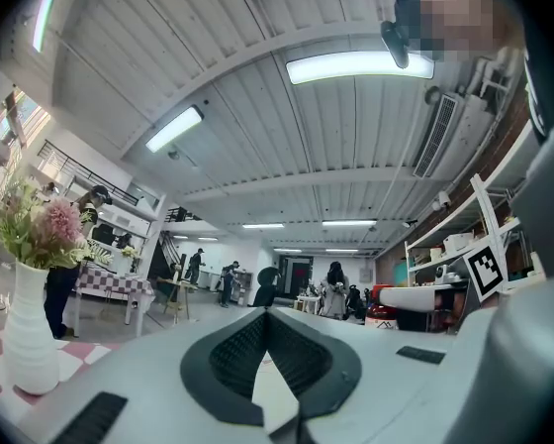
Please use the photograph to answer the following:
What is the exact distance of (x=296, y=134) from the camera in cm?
193.0

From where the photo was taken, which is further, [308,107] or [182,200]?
[182,200]

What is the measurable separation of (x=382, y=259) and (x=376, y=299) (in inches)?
210.15

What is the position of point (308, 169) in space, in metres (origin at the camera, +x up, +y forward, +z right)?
(0.920, 2.556, 0.552)

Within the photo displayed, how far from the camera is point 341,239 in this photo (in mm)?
4605

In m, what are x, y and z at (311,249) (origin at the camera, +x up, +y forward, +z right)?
(-0.871, 4.706, 1.102)

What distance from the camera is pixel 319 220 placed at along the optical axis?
4.318m

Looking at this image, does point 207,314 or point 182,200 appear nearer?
point 207,314

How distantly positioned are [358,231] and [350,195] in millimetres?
1682

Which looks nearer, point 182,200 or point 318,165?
point 318,165

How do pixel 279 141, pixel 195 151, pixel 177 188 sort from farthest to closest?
pixel 177 188, pixel 195 151, pixel 279 141

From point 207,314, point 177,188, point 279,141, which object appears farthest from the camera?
point 177,188

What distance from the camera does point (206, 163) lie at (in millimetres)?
2617

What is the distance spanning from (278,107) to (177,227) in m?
5.120

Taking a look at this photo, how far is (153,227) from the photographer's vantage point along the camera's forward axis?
2.913 m

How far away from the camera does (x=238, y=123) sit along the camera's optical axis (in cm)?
182.6

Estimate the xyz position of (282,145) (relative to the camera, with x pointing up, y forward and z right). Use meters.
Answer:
(1.163, 2.134, 0.089)

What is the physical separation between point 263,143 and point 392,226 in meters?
4.263

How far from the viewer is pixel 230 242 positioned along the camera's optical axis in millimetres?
4912

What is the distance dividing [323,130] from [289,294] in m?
4.499

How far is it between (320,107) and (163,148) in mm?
2701

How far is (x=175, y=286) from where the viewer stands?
2.476 m

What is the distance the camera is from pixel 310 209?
3.820 metres
